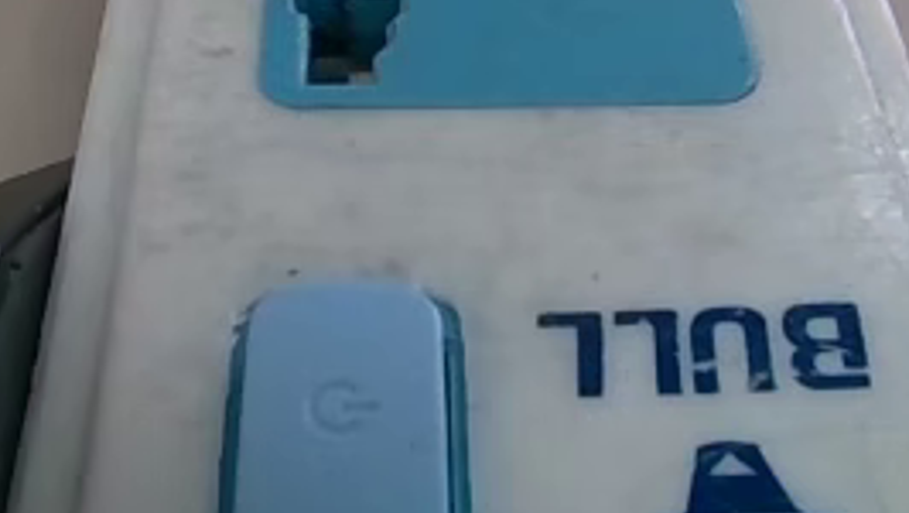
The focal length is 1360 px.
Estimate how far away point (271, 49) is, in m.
0.094
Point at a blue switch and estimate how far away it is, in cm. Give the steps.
Position in the image: (343, 459)
Edge pixels: (223, 459), (466, 459)
Apparent span = 466 - 223 = 243 px
Physical span ≈ 1.3 cm
Distance = focal length × physical span / apparent span = 1360 × 1.3 / 243 = 7.3 cm
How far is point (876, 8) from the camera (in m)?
0.095
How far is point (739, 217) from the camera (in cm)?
8.2
